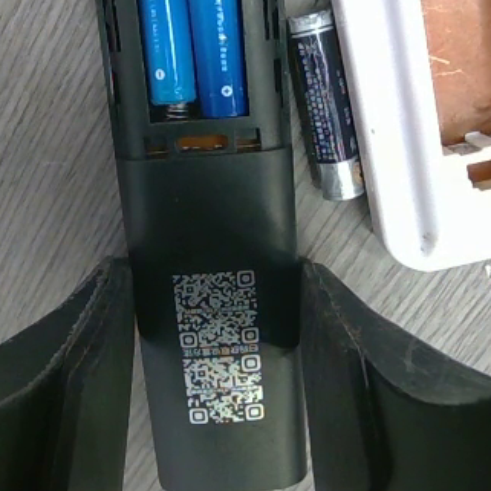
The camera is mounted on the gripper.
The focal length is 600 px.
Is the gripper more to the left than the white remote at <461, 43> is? Yes
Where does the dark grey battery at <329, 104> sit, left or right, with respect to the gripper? Right
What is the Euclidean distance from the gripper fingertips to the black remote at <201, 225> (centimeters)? 2.1 cm
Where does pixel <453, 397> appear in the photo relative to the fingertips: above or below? Below
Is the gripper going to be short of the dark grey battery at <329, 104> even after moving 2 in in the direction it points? No
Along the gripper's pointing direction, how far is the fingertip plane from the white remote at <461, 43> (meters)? 0.024 m
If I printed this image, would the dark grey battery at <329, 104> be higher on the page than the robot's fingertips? Yes
